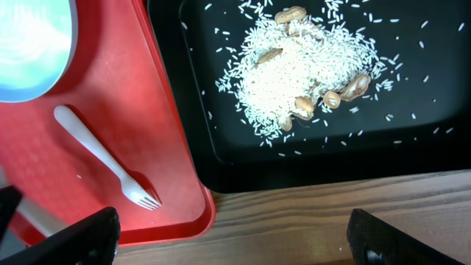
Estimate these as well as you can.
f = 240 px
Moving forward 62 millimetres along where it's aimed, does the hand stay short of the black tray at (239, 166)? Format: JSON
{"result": true}
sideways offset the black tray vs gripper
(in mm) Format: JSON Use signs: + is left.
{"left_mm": -6}
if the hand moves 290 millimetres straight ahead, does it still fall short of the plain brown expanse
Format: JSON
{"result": false}
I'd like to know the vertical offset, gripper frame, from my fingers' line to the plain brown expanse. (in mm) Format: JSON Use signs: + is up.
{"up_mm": -152}
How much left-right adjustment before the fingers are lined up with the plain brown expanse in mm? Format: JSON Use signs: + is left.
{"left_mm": -56}
